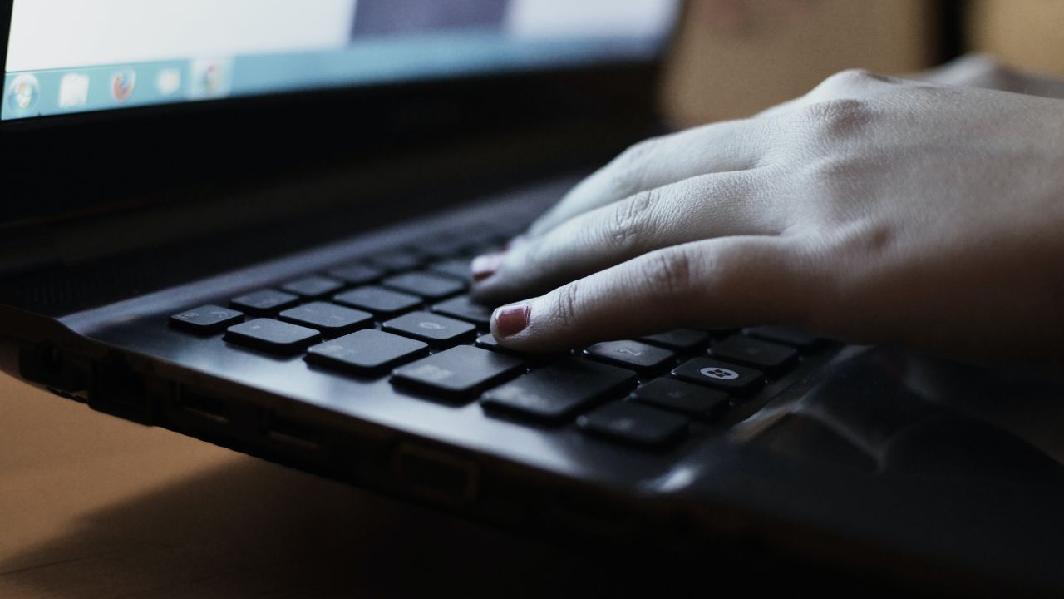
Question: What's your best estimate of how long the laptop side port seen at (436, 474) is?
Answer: 1.5 centimetres

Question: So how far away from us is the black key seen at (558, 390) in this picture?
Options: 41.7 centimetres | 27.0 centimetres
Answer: 27.0 centimetres

